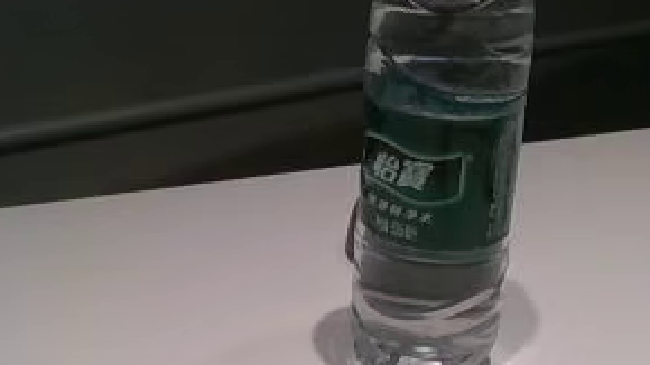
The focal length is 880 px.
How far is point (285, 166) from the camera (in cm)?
113.1
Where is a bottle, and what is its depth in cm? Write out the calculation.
Position in the image: (451, 19)
Edges: (365, 89), (524, 105)
Apparent size = sqrt((524 - 365)^2 + (105 - 89)^2) = 160 px
Real size ≈ 5.9 cm
Depth = focal length * real size / apparent size = 880 * 5.9 / 160 = 32.5 cm
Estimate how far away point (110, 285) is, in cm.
44.4
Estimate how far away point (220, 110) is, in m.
0.879
